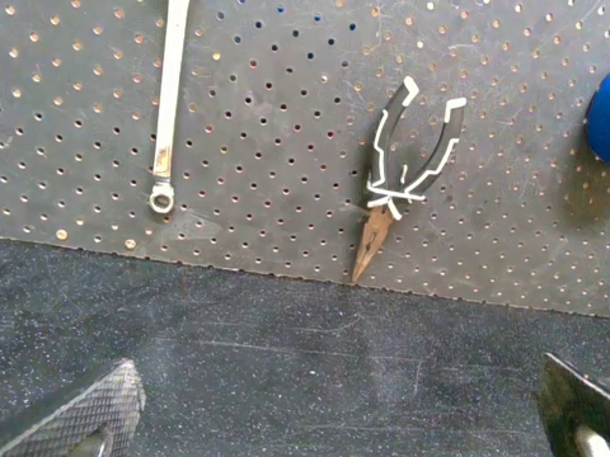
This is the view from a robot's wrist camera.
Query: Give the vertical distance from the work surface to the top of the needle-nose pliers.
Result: 165 millimeters
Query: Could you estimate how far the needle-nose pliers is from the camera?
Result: 325 millimeters
